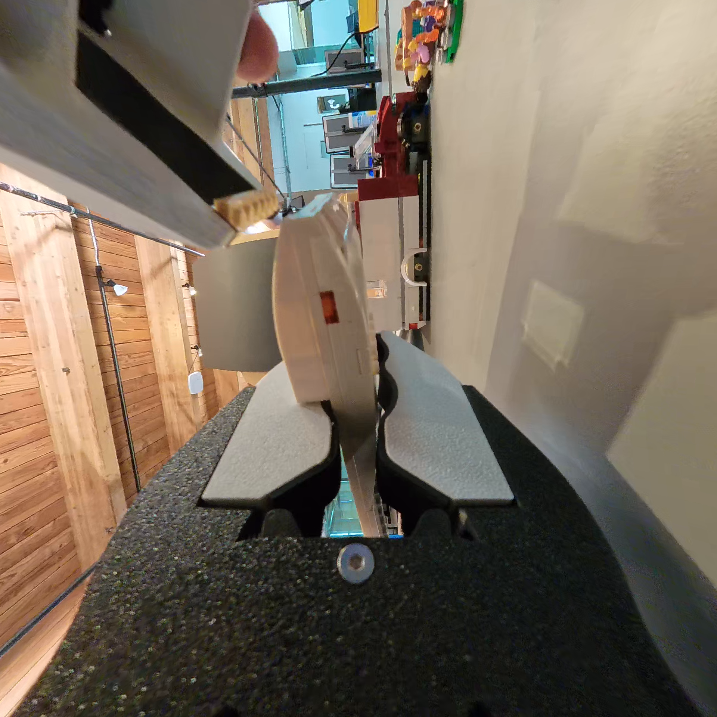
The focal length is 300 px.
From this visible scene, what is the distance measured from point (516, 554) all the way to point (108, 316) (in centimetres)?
385.6

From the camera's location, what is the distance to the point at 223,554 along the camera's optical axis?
0.166 ft

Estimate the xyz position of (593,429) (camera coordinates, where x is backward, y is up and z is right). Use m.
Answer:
(-0.077, -0.018, 0.060)

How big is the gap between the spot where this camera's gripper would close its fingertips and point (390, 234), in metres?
0.148

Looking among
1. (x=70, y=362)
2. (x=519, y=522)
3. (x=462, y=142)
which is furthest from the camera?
(x=70, y=362)

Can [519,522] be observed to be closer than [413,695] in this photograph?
No

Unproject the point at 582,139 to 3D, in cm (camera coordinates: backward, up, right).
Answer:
(-7.5, 5.4, 5.6)

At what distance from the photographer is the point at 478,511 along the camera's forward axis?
0.201 feet

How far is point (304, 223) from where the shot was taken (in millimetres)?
64

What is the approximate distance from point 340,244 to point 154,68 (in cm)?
8.8

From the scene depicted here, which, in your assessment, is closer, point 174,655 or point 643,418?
point 174,655

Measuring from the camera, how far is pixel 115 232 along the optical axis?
3.095 meters

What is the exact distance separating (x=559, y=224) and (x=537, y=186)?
0.062 ft

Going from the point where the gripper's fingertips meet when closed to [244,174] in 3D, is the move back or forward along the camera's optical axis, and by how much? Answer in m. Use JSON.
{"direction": "back", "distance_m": 0.038}

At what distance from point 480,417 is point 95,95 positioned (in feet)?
0.480

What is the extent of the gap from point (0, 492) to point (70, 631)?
3.203 meters

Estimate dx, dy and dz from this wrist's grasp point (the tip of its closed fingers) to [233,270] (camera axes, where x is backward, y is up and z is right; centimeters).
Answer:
(-54.5, 19.3, -28.6)

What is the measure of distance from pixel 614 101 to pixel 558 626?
10.0 centimetres

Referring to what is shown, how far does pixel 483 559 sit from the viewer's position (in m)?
0.050

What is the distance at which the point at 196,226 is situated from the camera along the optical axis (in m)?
0.062

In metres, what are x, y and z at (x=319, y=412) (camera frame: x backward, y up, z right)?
(-0.085, -0.015, -0.011)

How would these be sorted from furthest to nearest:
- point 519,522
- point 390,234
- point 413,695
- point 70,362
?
1. point 70,362
2. point 390,234
3. point 519,522
4. point 413,695

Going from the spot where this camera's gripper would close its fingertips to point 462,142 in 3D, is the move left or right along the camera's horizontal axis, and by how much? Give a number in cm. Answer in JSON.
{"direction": "right", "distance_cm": 5.7}

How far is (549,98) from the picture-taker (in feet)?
0.286

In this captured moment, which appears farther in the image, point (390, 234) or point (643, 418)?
point (390, 234)

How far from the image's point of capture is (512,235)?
113 millimetres

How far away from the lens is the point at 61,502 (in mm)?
2410
